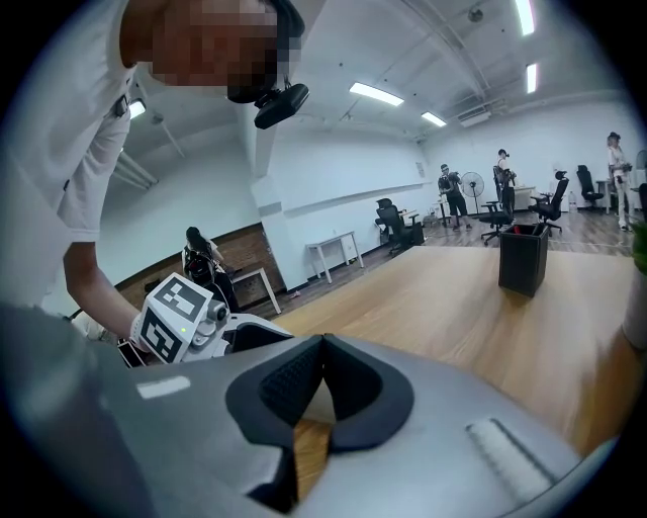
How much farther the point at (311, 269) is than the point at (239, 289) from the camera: 0.53 m.
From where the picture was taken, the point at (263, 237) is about 2.59 m away.
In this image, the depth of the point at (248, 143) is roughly 1.68 m.
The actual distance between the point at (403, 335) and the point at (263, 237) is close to 2.70 m.
